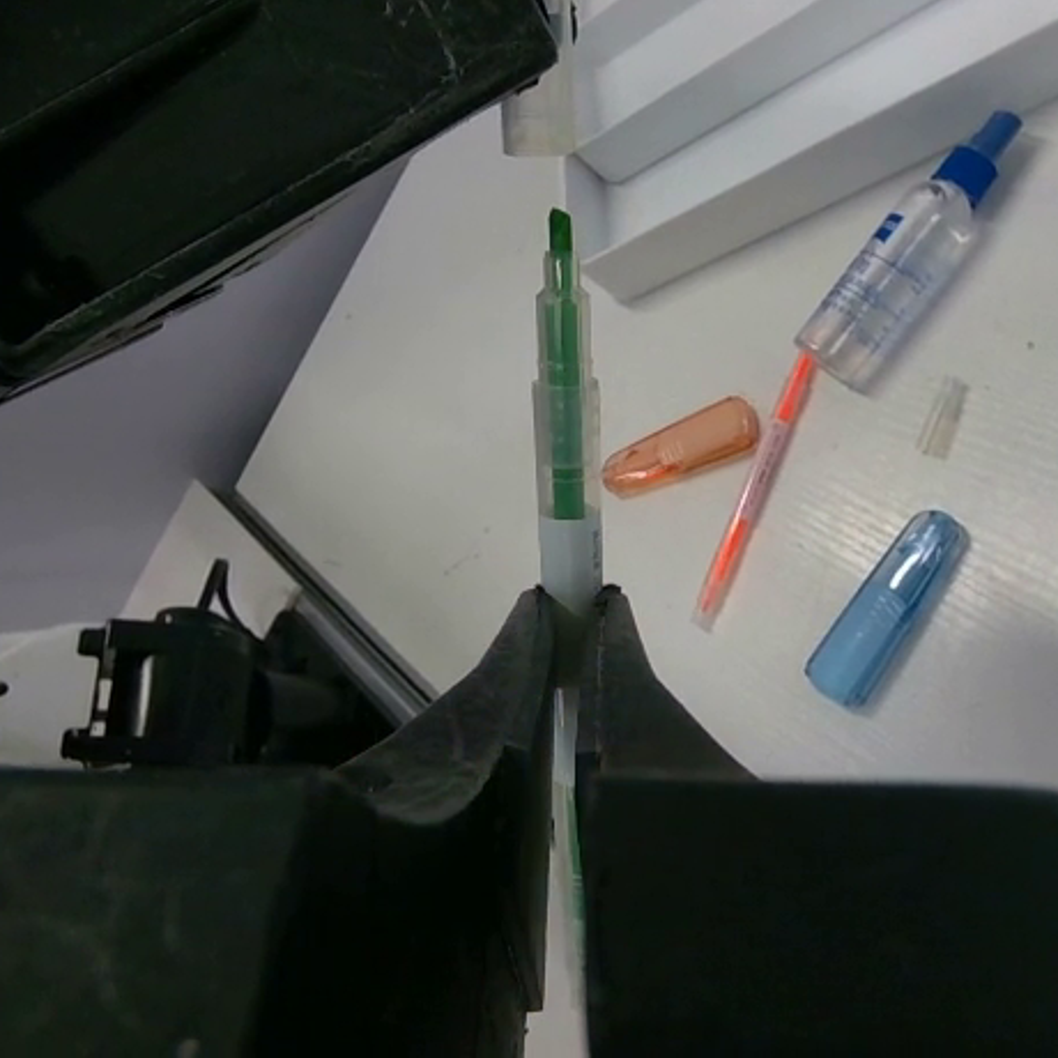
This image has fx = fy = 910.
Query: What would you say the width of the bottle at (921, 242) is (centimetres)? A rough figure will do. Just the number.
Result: 4
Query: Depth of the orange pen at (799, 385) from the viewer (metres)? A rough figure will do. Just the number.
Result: 0.41
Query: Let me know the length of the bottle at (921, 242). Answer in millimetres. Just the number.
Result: 129
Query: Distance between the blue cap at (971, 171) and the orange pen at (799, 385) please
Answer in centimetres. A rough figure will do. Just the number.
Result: 11
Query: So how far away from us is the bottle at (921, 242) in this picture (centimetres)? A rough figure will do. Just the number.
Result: 38
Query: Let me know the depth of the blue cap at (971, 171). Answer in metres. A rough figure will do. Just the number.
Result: 0.37
